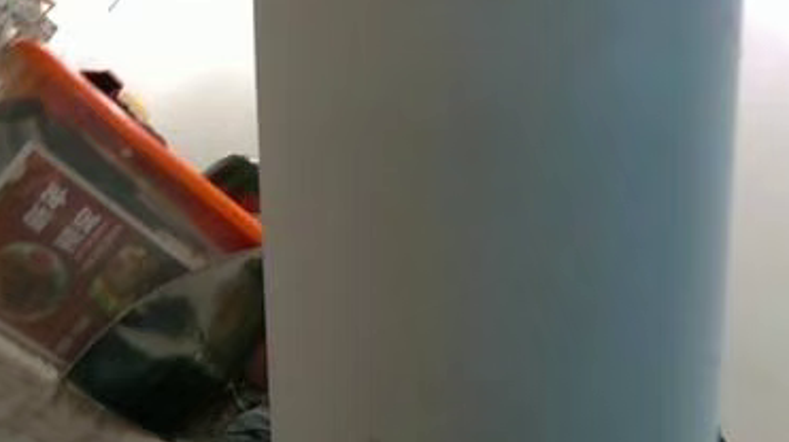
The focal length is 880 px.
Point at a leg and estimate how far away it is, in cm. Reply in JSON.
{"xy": [498, 307], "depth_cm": 5.5}
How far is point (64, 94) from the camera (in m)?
0.955
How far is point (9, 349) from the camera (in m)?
0.976
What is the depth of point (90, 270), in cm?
101.0
